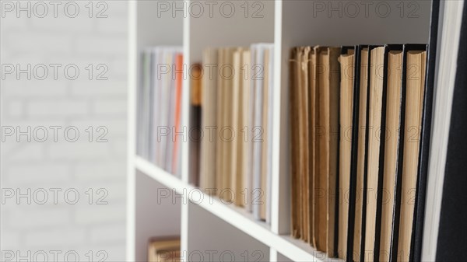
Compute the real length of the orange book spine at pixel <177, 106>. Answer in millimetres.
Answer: 185mm
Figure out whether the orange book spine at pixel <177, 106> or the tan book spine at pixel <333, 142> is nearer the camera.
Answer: the tan book spine
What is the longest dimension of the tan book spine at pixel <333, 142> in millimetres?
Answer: 222mm
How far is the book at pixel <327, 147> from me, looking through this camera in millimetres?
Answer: 1012mm
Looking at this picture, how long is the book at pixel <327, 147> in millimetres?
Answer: 220mm
